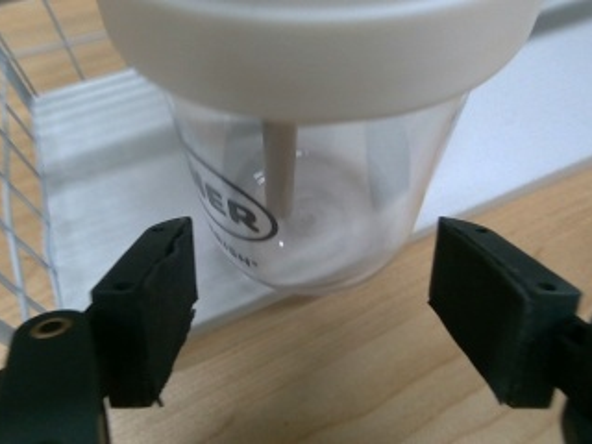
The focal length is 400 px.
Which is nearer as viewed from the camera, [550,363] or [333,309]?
[550,363]

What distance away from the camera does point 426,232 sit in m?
0.16

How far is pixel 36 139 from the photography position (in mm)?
184

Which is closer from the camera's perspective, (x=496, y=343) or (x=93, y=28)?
(x=496, y=343)

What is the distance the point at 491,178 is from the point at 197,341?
13.4 cm

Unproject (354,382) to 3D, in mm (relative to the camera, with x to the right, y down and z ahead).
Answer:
(20, 55, 138)

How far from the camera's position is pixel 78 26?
26.3 centimetres

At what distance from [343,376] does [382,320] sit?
1.00 inches

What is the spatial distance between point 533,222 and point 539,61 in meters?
0.10

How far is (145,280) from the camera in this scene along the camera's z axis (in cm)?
7.0

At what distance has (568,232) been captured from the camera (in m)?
0.17

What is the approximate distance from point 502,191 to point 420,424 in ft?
0.31

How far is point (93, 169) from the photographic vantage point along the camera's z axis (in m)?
0.17

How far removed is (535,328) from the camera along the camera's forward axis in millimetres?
71

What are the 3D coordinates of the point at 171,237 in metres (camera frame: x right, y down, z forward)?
(-0.027, 0.003, 0.086)

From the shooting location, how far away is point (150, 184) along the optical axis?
165 millimetres

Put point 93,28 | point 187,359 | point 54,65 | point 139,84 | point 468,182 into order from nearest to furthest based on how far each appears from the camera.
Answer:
point 187,359
point 468,182
point 139,84
point 54,65
point 93,28
